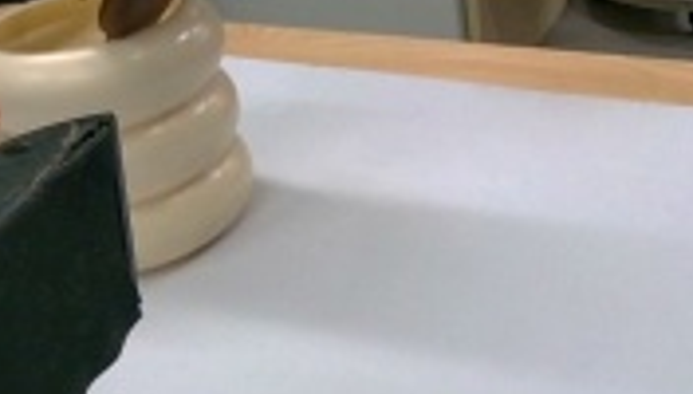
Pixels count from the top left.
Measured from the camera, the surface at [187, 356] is 32.3 cm away.
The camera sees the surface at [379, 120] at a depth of 45.2 cm.
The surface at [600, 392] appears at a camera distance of 27.2 cm.
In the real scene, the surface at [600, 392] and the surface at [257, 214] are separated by 18.0 cm, point to point.
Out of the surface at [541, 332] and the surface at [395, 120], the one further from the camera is the surface at [395, 120].
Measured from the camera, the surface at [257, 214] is 39.5 cm away.
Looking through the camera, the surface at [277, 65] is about 53.6 cm away.
